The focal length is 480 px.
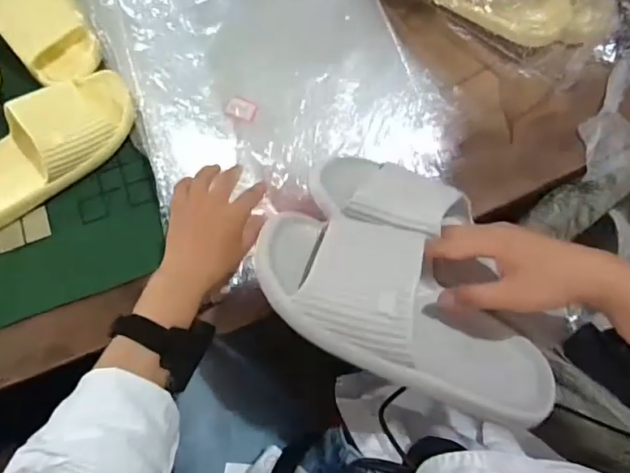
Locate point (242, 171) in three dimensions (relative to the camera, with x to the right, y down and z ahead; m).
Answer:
(-0.081, -0.073, 0.539)

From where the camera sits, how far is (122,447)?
35.5 cm

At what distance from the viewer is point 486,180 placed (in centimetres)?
57.6

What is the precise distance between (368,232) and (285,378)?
0.274m

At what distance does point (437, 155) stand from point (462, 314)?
7.73 inches

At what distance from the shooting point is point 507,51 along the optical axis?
58.6cm

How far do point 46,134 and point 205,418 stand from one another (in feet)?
1.168

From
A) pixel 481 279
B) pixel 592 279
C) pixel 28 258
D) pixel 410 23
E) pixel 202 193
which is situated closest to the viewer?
pixel 592 279

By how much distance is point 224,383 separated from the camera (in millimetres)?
572

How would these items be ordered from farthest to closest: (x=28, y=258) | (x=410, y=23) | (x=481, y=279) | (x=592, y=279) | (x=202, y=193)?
(x=410, y=23) > (x=28, y=258) > (x=202, y=193) > (x=481, y=279) > (x=592, y=279)

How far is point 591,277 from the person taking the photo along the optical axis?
35.2 centimetres

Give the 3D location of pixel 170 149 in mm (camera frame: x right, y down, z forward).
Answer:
(-157, -95, 527)

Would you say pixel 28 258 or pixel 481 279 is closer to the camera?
pixel 481 279

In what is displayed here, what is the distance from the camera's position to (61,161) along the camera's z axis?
0.530 metres

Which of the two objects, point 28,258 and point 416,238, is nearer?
point 416,238

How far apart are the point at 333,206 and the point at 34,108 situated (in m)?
0.350

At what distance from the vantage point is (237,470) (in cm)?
51.5

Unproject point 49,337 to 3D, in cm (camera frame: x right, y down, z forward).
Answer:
(-28.1, 10.7, 51.1)

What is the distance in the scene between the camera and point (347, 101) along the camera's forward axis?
0.542 m

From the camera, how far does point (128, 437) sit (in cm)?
35.8

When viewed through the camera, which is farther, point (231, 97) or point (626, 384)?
point (231, 97)

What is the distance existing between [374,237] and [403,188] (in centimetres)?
7.4

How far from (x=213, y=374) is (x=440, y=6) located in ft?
1.765
